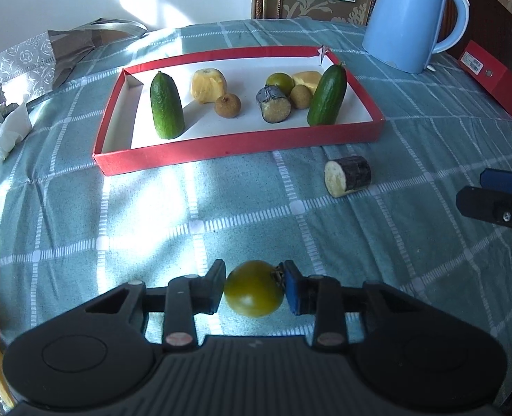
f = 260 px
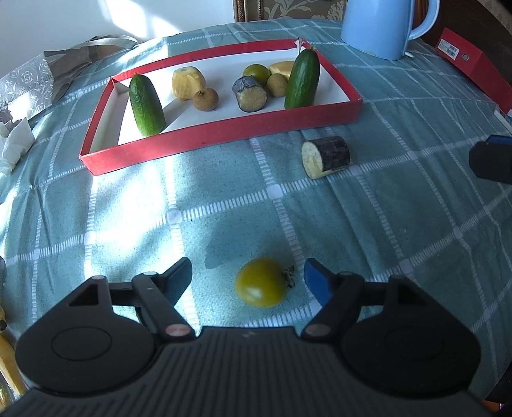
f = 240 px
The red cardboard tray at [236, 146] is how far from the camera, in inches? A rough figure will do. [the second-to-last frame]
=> 10 in
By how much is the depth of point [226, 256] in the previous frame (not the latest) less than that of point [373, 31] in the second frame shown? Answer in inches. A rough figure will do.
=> 5 in
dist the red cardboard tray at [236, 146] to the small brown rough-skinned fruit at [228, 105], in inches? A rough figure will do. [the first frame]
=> 2 in
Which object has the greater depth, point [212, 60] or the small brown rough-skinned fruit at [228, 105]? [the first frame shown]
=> point [212, 60]
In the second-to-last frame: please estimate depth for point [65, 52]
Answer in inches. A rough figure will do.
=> 16 in
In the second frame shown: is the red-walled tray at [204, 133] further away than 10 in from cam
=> no
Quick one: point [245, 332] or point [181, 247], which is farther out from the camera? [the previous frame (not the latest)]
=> point [181, 247]
